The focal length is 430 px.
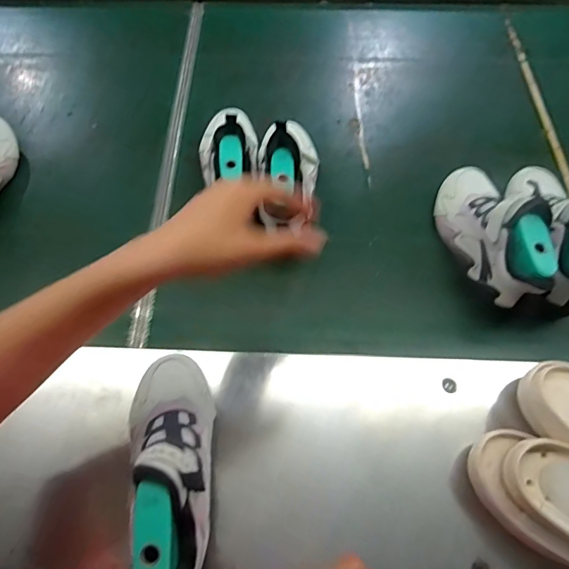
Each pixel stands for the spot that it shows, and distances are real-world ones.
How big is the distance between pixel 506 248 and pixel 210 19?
0.74 metres

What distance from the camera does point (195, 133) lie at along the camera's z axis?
73.2cm

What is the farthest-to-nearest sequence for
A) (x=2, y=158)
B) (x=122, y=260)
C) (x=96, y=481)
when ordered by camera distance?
(x=2, y=158) > (x=96, y=481) > (x=122, y=260)

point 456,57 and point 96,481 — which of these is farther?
point 456,57

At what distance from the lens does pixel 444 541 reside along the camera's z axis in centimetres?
44.0

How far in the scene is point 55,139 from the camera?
71.5 cm

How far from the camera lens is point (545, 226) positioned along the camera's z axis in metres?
0.51

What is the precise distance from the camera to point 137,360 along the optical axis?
1.685ft

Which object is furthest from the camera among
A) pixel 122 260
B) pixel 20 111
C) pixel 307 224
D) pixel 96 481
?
pixel 20 111

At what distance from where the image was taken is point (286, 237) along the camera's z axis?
0.33m

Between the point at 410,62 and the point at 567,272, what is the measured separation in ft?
1.67

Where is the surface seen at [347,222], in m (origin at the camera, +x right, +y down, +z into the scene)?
(0.090, -0.089, 0.643)

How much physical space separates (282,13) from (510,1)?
1.469 ft

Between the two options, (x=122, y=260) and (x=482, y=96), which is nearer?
(x=122, y=260)

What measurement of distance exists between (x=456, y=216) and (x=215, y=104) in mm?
443

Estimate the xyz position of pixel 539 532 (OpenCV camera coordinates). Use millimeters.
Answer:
(237, 232, 414)

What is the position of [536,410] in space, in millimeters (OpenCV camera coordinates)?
(256, 130, 456)

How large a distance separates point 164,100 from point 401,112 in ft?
1.35

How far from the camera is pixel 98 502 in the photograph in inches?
21.05

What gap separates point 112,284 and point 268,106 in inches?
21.85

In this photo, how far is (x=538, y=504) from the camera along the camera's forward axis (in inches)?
15.78

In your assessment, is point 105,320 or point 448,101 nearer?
point 105,320

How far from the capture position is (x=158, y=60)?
80.9 centimetres
